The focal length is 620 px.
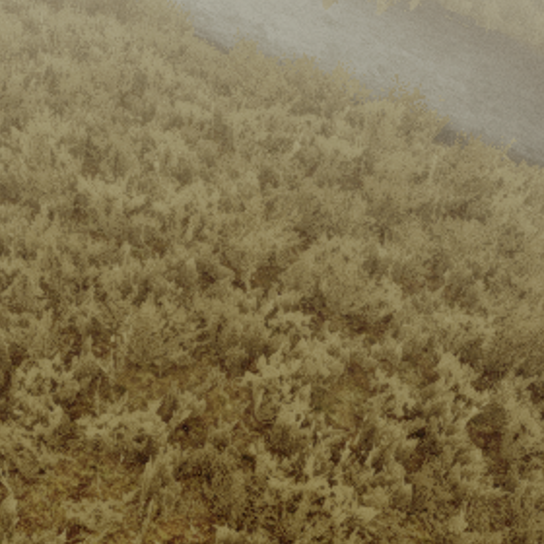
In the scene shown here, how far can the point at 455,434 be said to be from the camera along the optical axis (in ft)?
15.3

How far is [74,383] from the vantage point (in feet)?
13.5

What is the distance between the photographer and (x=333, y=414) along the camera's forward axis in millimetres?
4874

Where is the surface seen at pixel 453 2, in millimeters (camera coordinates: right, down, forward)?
(3674, -5474, 12592)

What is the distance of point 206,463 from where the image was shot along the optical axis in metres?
4.24

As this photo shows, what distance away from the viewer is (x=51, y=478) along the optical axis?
3.97 meters

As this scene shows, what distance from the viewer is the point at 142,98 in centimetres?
700

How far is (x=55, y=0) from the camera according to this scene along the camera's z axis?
341 inches

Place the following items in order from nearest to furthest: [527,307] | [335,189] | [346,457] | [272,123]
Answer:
[346,457], [527,307], [335,189], [272,123]

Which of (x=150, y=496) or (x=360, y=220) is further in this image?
(x=360, y=220)

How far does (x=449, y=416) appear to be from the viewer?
15.3ft

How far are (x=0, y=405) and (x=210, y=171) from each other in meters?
3.27

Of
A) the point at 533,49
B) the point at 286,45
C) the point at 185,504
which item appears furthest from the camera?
the point at 533,49

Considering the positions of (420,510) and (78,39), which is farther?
(78,39)

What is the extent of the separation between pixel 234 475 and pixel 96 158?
3567 millimetres

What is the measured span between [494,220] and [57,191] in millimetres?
4510

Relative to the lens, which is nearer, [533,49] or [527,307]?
[527,307]

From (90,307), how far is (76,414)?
77 cm

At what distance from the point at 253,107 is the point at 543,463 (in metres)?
4.73

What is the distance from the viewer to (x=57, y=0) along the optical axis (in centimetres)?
867

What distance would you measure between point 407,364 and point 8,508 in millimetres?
3319

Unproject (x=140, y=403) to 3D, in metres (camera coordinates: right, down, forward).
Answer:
(-0.96, 0.95, 4.51)

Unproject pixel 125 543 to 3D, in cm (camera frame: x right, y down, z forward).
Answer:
(-90, 165, 381)
